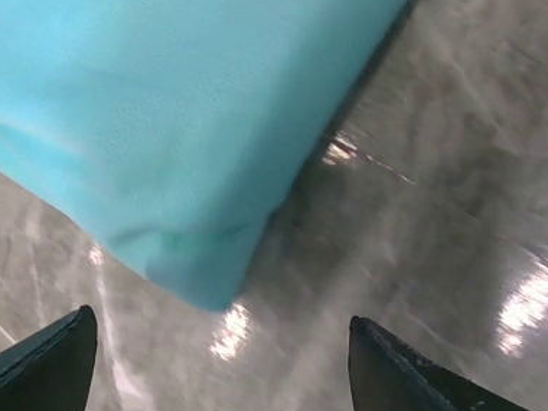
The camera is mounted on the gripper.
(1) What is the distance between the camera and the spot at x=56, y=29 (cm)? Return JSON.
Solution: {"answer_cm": 15.8}
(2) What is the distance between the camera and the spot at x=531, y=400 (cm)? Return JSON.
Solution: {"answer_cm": 16.3}
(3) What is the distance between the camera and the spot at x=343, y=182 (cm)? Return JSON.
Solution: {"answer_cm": 17.0}
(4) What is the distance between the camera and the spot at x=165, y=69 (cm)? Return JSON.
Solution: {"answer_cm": 14.8}
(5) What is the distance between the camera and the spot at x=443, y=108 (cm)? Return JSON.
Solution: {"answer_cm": 16.0}
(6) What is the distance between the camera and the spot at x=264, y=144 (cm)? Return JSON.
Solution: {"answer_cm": 15.1}
